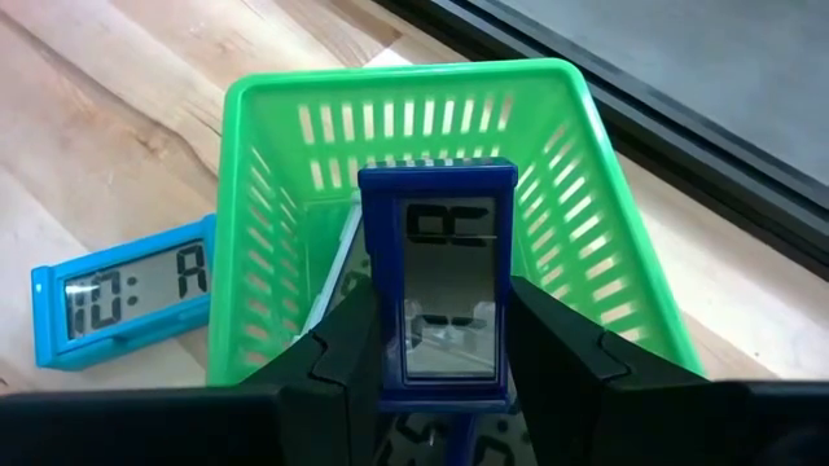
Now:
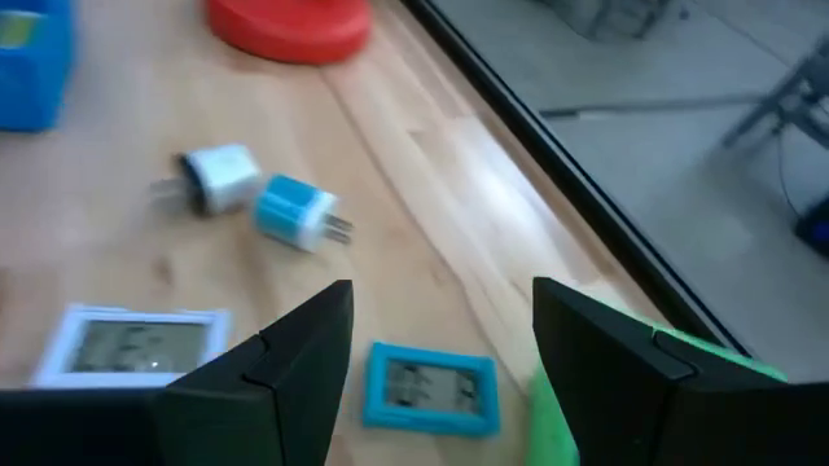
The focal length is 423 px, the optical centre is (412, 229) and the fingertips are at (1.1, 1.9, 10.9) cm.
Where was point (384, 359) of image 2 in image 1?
[59, 284]
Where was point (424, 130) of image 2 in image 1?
out of view
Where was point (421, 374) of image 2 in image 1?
[121, 277]
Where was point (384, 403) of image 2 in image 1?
[71, 336]
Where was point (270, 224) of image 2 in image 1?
out of view
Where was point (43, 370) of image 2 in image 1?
out of view
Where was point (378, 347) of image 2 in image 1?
[43, 272]
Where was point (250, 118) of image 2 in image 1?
out of view
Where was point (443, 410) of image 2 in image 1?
[161, 308]
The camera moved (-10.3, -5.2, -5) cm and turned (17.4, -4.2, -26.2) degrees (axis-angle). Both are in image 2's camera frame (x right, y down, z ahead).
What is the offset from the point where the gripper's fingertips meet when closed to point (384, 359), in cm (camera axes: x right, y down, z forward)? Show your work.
In image 1: (59, 284)
Lens distortion: small
Without the rotation = (59, 284) rotated by (-17.4, 4.2, 26.2) degrees = (83, 255)
Disparity in x = 83 - 384 = -301 px
Pixels from centre = 83 - 412 = -329 px
Depth = (focal length * move right - pixels from centre * move ahead) / disparity = (423 * (-10.3) - (-329) * (-5)) / (-301) = (-4356.9 - 1645) / (-301) = -6001.9 / (-301) = 19.9 cm
Right of the camera = (x - centre x) * depth / focal length = (384 - 412) * 19.9 / 423 = -1.3 cm
Down from the camera = (y - centre y) * depth / focal length = (359 - 229) * 19.9 / 423 = 6.1 cm
Offset = (right, down, depth) - fingertips = (-1.3, 6.1, 19.9) - (1.1, 1.9, 10.9) = (-2.4, 4.2, 9.0) cm
Between the fingers? no
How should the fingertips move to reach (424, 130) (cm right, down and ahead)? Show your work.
In image 1: out of view, so can't triangulate
Estimated depth: about 33.7 cm
Right of the camera = (x - centre x) * depth / focal length = (424 - 412) * 33.7 / 423 = 1.0 cm
Down from the camera = (y - centre y) * depth / focal length = (130 - 229) * 33.7 / 423 = -7.9 cm
Offset = (right, down, depth) - fingertips = (1.0, -7.9, 33.7) - (1.1, 1.9, 10.9) = (-0.1, -9.8, 22.8) cm
Between the fingers? no
